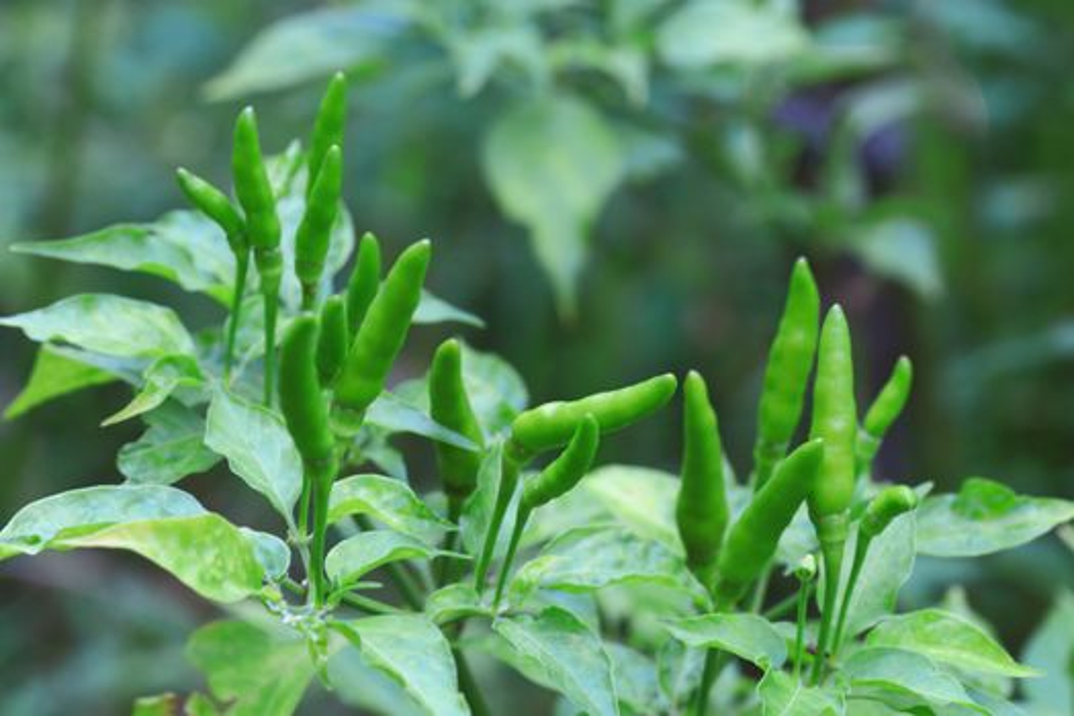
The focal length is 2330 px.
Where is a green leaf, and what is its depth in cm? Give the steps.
Location: (154, 252)
Edges: (15, 244), (234, 258)
Apparent size = √((234 − 15)² + (258 − 244)²) = 219 px
Physical size ≈ 3.8 cm
Distance from the camera = focal length × physical size ÷ apparent size = 2330 × 3.8 ÷ 219 = 40.4 cm
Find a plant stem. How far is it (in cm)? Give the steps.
Location: (236, 314)
Edges: (226, 381), (248, 252)
Apparent size = √((248 − 226)² + (381 − 252)²) = 131 px
Physical size ≈ 2.2 cm
Distance from the camera = focal length × physical size ÷ apparent size = 2330 × 2.2 ÷ 131 = 39.1 cm
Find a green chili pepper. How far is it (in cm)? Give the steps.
Location: (833, 465)
Edges: (817, 682), (837, 305)
Apparent size = √((837 − 817)² + (682 − 305)²) = 378 px
Physical size ≈ 6.1 cm
Distance from the camera = focal length × physical size ÷ apparent size = 2330 × 6.1 ÷ 378 = 37.6 cm
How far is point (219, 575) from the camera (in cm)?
34.5
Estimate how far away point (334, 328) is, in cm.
35.5
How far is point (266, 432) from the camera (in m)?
0.377
